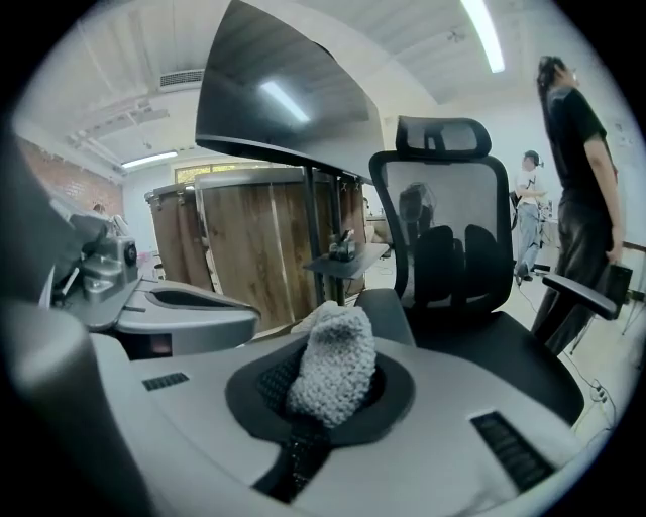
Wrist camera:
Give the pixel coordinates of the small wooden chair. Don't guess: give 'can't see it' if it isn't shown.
can't see it
Which has the lower depth value, pixel (277, 272) or pixel (366, 296)?
pixel (366, 296)
Is the bunched grey cloth in excess of 3.6 cm from the lens? Don't guess: give 'can't see it' if it isn't shown.
Yes.
Straight-line distance, pixel (193, 164) to pixel (186, 278)? In cm, please. Number only.
287.4
